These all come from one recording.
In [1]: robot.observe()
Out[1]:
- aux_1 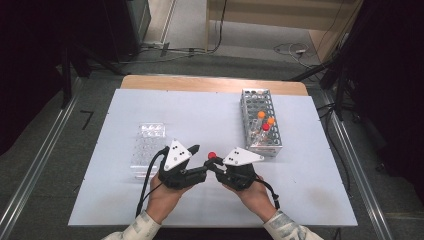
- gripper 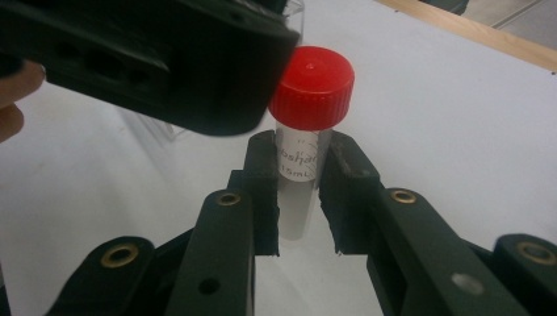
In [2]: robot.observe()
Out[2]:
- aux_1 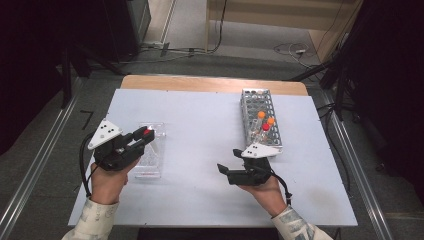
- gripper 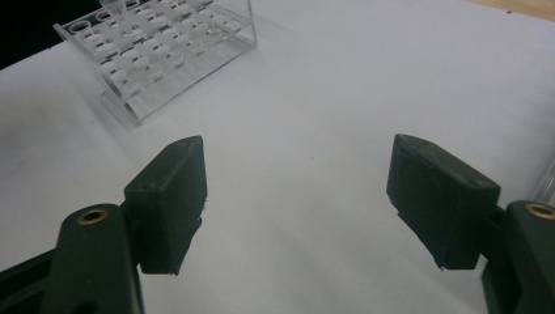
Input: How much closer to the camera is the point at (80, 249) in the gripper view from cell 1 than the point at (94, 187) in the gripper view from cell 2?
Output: 3.8 cm
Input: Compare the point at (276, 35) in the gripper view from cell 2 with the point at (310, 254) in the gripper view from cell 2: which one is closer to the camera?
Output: the point at (310, 254) in the gripper view from cell 2
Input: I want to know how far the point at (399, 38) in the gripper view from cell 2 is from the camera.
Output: 29.7 cm
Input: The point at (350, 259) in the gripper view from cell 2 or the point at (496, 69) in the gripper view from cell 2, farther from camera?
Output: the point at (496, 69) in the gripper view from cell 2
